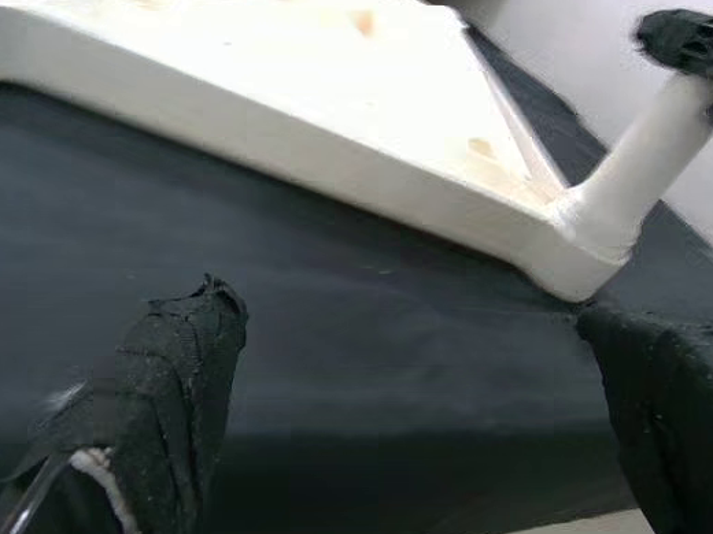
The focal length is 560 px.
Is the camera closer to point [350, 221] than to point [343, 355]? True or false? False.
what depth is point [125, 444] at
Report lengths in inches. Answer in a sentence. In camera coordinates, point [125, 444] has a depth of 2.4 inches.
Which object lies further away from the lens, point [376, 351] or point [546, 300]? Answer in a sentence. Of the two, point [376, 351] and point [546, 300], the farther is point [546, 300].
Find the depth of point [625, 251]. Report lengths in inches. Answer in a sentence. Point [625, 251] lies at roughly 13.2 inches from the camera.
I'm checking: point [124, 182] further than 5 inches from the camera? True or false? True.
